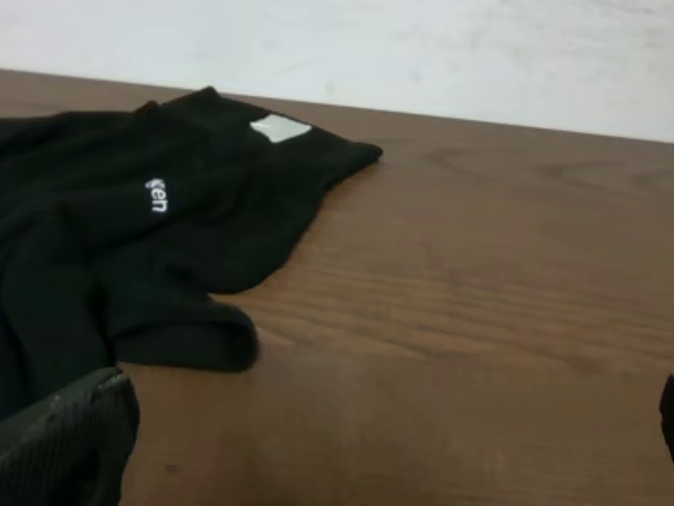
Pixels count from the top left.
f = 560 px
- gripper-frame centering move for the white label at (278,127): Left by 113 millimeters; down by 94 millimeters.
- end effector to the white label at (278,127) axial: 413 millimeters.
